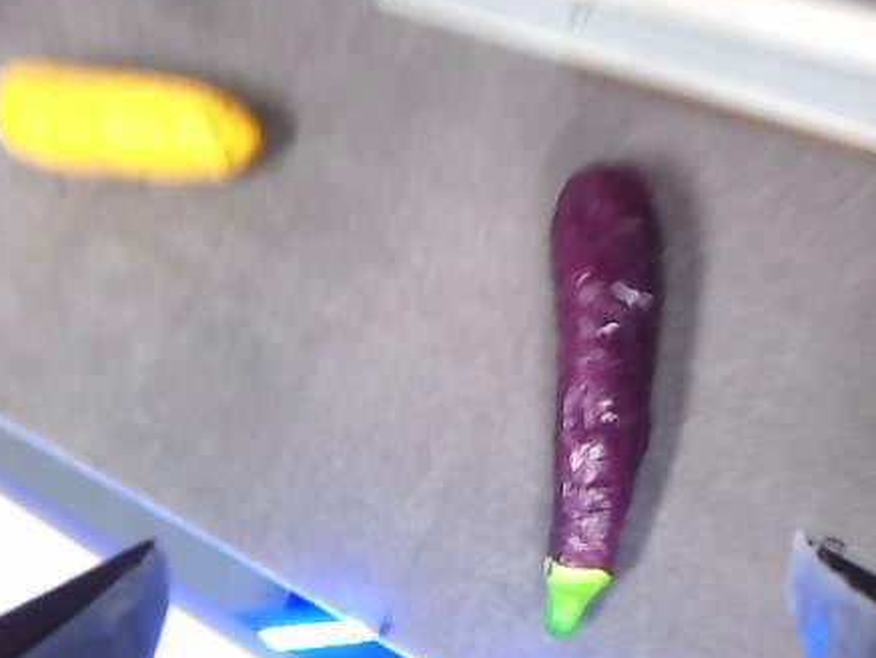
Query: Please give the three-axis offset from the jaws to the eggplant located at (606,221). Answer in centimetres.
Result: 4.0 centimeters right; 1.3 centimeters up; 19.6 centimeters forward.
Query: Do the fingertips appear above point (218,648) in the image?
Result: Yes.
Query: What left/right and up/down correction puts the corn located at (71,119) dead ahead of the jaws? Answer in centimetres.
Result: 17.7 centimeters left; 4.0 centimeters up.
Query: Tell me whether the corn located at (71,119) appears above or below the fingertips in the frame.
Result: Above.
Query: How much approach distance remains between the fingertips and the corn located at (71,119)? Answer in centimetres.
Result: 28.4 centimeters.
